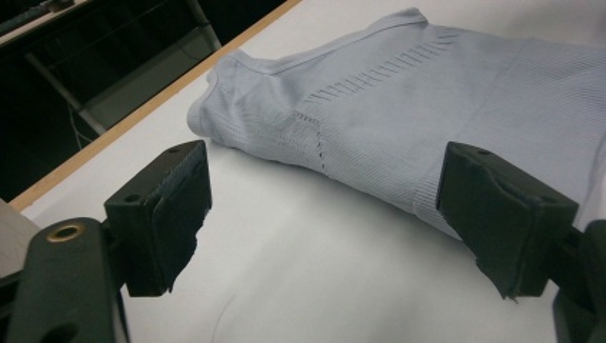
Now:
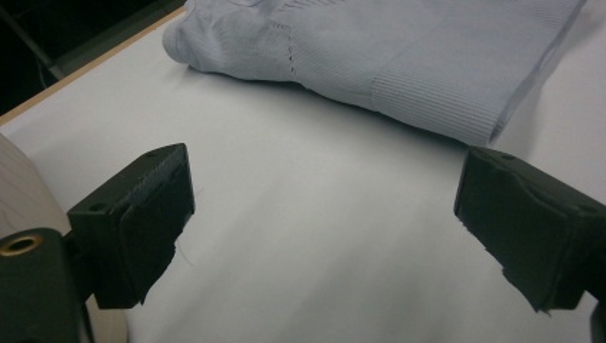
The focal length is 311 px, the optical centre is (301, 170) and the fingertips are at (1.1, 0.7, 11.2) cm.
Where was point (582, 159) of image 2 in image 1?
out of view
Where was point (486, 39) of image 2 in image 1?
[532, 129]
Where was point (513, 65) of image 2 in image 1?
[569, 163]
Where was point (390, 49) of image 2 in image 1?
[430, 151]
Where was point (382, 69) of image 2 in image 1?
[423, 180]
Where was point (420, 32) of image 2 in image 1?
[458, 122]
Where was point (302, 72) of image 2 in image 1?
[334, 170]
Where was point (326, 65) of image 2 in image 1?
[360, 168]
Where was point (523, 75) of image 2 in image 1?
[585, 173]
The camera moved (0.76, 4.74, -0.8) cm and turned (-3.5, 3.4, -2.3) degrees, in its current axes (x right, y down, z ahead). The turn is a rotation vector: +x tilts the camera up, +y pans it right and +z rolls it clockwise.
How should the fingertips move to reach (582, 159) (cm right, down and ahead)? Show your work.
In image 1: out of view, so can't triangulate
Estimated depth ≈ 13.3 cm
Right of the camera ≈ 12.2 cm
Down from the camera ≈ -0.5 cm
Offset = (right, down, depth) − fingertips = (12.2, -0.5, 13.3) − (1.1, 0.7, 11.2) = (11.1, -1.2, 2.1) cm
Between the fingers? no
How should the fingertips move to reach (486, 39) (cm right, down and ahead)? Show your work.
In image 1: (532, 129)
Lens distortion: small
Without the rotation = (532, 129) rotated by (3.5, -3.4, 2.3) degrees = (508, 120)
Disparity in y = 120 − 39 = 81 px
Pixels from centre = 120 − 170 = -50 px
Depth = (focal length × move down − pixels from centre × move ahead) / disparity = (311 × 4.74 − (-50) × (-0.8)) / 81 = (1474.14 − 40) / 81 = 1434.14 / 81 = 17.7 cm
Right of the camera ≈ 10.7 cm
Down from the camera ≈ -7.6 cm
Offset = (right, down, depth) − fingertips = (10.7, -7.6, 17.7) − (1.1, 0.7, 11.2) = (9.6, -8.3, 6.5) cm
Between the fingers? no
